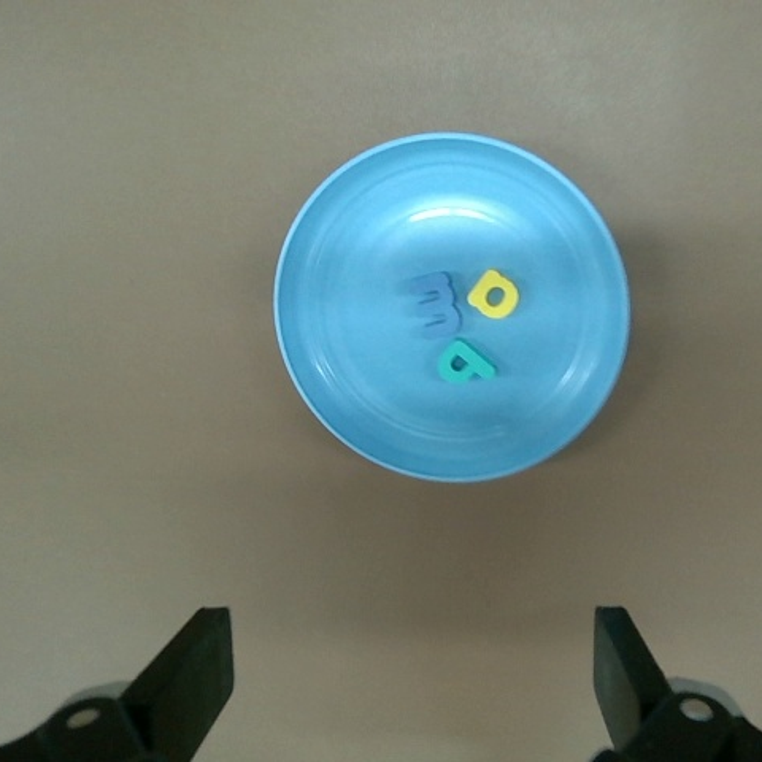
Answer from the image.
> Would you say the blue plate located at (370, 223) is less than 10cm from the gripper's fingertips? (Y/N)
N
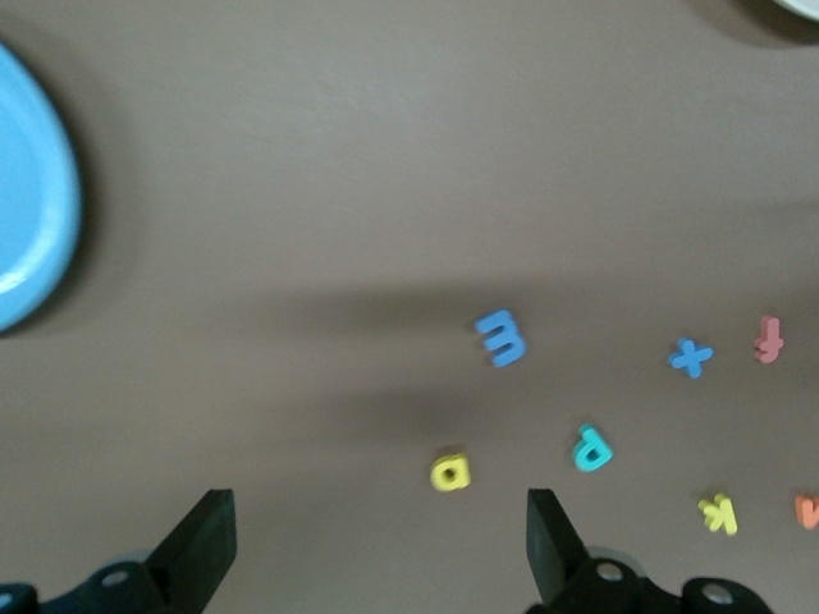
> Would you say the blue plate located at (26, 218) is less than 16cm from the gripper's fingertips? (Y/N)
N
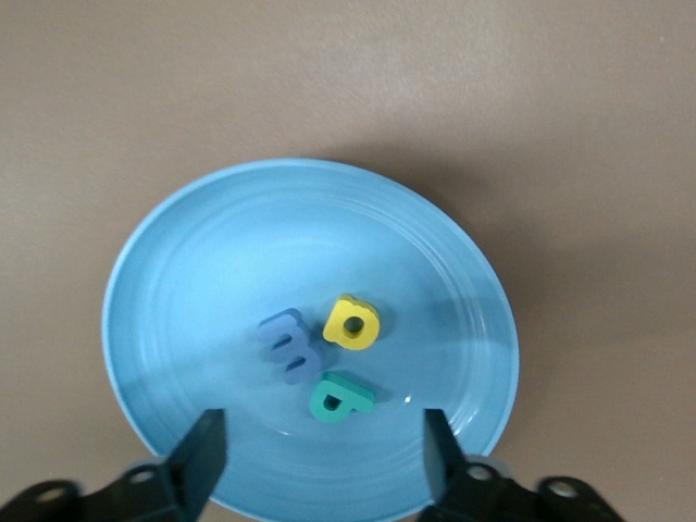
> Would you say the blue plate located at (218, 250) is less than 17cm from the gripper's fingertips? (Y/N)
Y
